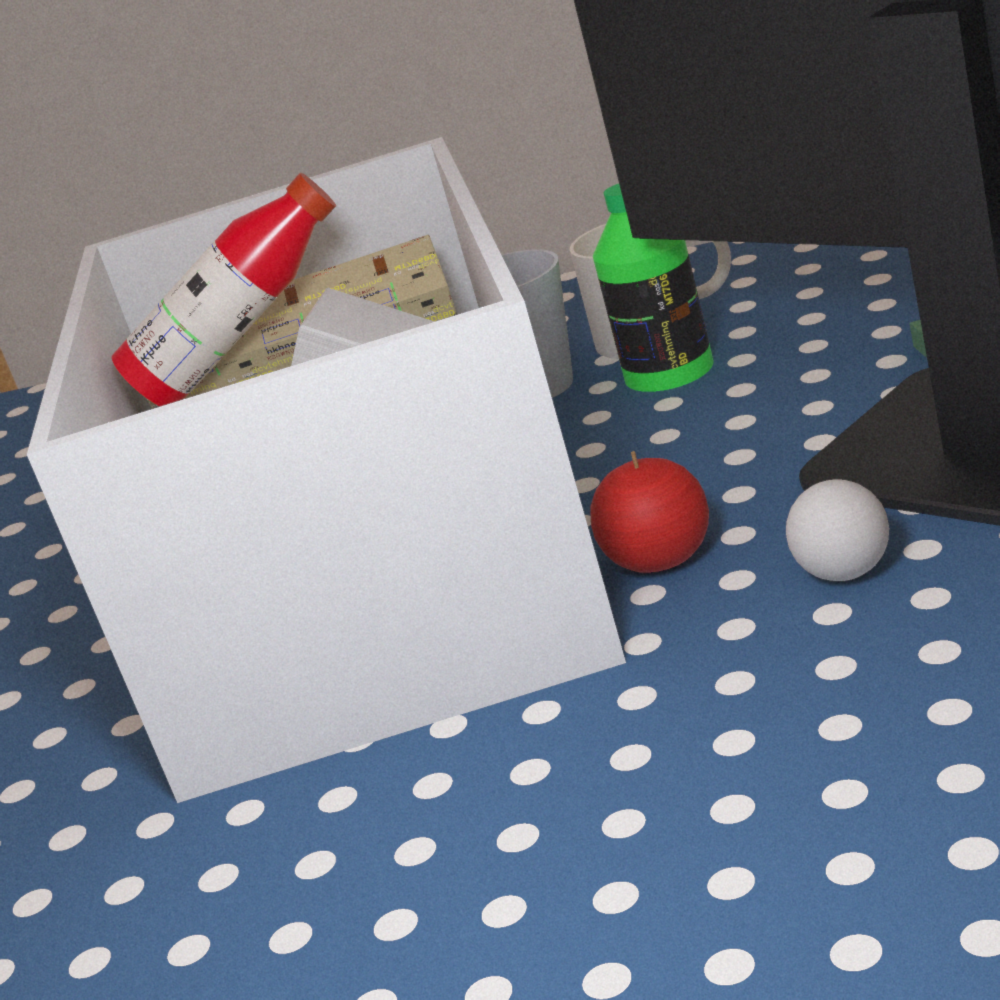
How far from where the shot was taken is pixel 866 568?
962mm

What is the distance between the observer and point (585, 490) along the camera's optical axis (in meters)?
1.171

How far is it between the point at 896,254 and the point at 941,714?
0.633m

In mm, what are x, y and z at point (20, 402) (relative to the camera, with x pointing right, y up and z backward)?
(-458, 93, -1663)

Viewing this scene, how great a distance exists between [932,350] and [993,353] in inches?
1.58

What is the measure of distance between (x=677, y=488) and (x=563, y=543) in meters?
0.113

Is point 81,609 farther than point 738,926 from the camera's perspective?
Yes

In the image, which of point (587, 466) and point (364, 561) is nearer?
point (364, 561)

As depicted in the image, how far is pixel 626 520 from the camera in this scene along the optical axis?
1012mm

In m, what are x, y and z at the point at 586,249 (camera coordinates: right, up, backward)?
(0.069, 0.199, -1.381)

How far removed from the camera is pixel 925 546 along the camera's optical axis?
39.00 inches

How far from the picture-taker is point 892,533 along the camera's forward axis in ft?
3.324

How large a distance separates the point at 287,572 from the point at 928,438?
1.380 ft

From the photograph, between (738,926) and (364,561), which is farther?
(364,561)

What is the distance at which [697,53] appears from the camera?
3.508ft

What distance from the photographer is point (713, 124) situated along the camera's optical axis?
1088mm

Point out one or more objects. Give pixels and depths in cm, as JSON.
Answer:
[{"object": "ball", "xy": [837, 530], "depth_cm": 94.8}]

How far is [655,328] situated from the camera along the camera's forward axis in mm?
1260
